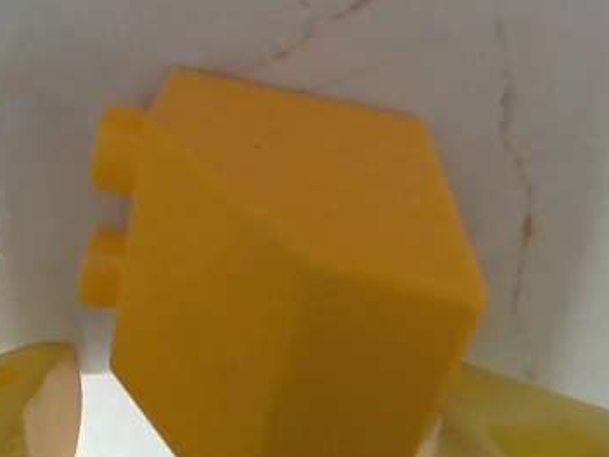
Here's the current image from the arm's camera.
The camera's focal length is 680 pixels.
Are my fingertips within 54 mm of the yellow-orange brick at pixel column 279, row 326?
Yes
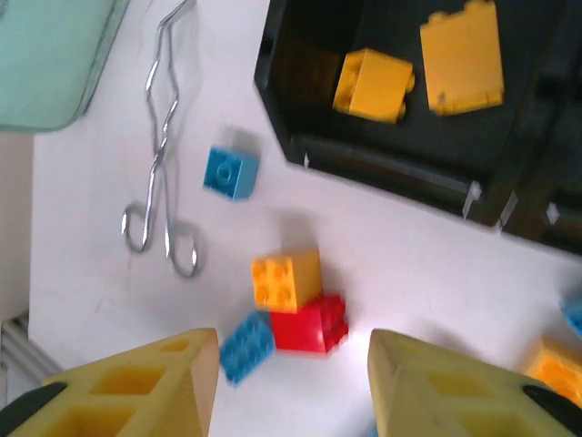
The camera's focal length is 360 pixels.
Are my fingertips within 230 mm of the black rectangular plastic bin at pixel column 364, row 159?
Yes
